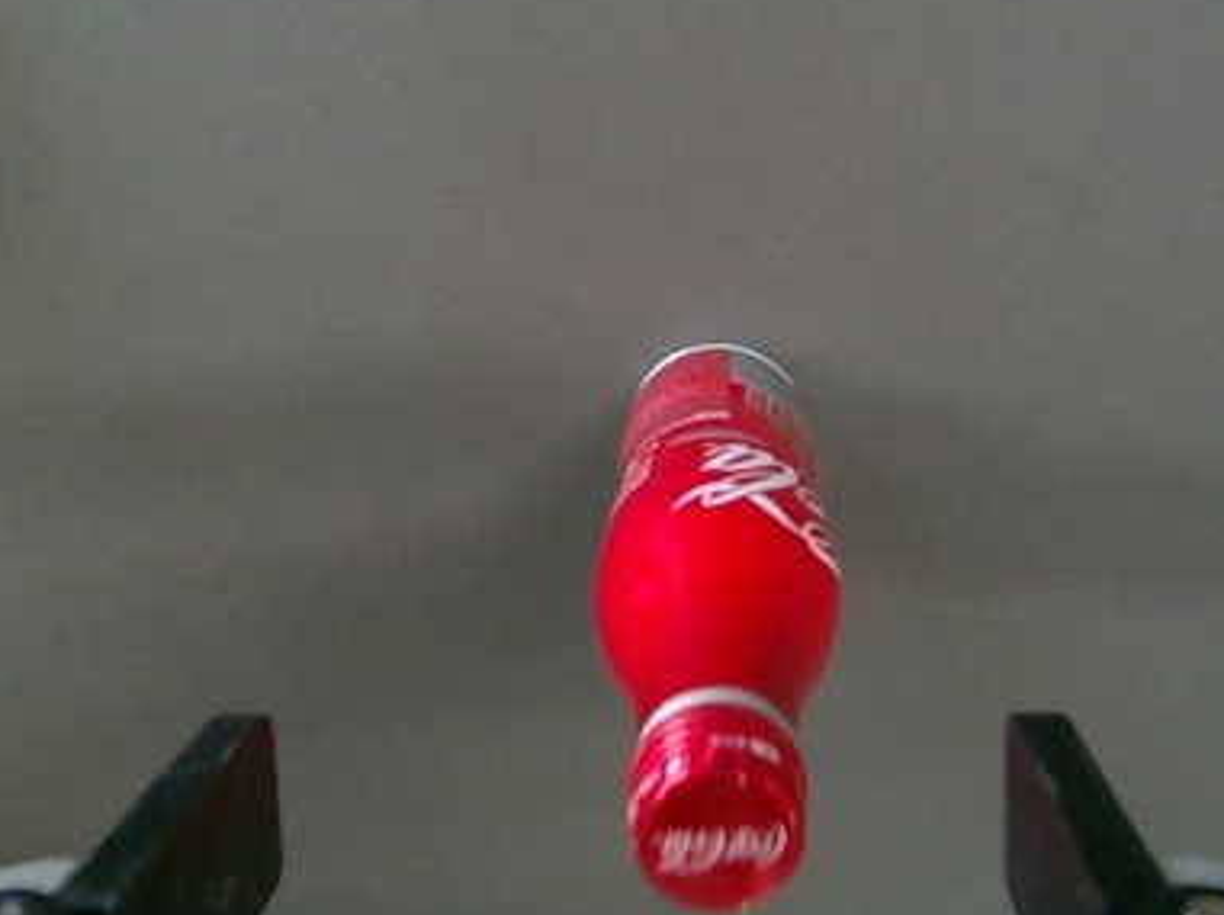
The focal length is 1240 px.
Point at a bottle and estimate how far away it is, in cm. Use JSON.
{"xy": [714, 585], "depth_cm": 21.3}
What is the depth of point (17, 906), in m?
0.104
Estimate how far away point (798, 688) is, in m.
0.203
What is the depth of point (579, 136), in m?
0.337
